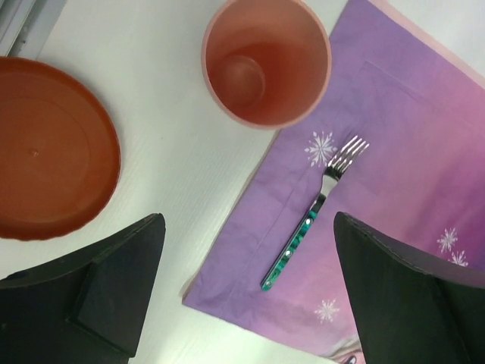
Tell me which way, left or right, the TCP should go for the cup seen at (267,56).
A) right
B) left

A

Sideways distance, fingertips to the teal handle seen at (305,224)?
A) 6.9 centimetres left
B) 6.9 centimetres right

B

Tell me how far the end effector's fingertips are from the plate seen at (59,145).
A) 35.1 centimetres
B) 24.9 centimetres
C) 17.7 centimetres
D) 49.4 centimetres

B

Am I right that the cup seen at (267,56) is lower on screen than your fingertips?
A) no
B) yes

A

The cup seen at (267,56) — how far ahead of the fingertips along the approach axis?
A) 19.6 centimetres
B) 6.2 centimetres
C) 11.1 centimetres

A

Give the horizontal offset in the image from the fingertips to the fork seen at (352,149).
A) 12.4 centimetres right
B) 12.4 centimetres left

A

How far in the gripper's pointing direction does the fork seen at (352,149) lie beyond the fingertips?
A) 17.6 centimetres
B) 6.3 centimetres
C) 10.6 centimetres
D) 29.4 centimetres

A

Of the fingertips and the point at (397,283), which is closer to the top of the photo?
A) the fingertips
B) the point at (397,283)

A

